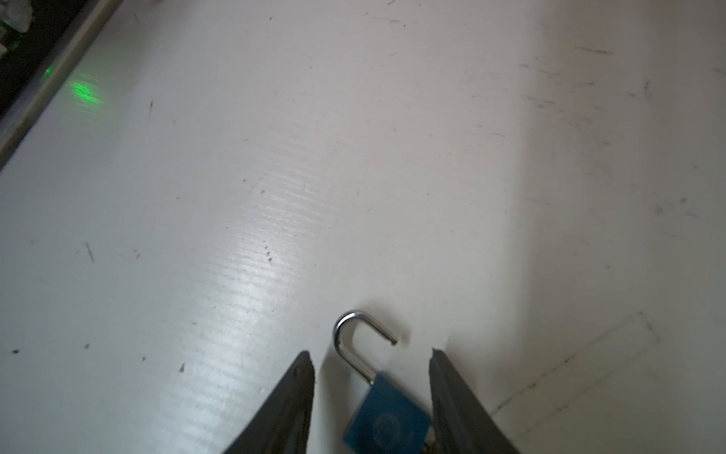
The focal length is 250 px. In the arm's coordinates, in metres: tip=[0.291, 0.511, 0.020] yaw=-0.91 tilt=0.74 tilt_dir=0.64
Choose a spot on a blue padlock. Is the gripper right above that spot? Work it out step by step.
Blue padlock: pixel (389, 424)
Going straight down, the gripper lands at: (368, 358)
Error right in the image ≈ 0.007 m
Error up in the image ≈ -0.019 m
Image right, in the arm's axes = (cos(yaw), sin(yaw)) = (cos(-0.91), sin(-0.91)) = (0.614, -0.790)
Image up, in the arm's axes = (-sin(yaw), cos(yaw)) = (0.790, 0.614)
Move = error right × image right + error up × image up = 0.007 × (0.614, -0.790) + (-0.019) × (0.790, 0.614) = (-0.011, -0.017) m
Goal = tip + move = (0.291, 0.511) + (-0.011, -0.017) = (0.280, 0.494) m
Distance to move = √((-0.011)² + (-0.017)²) = 0.02025 m
Lined up (within 0.02 m)? 0.02025 ≥ 0.02, so no
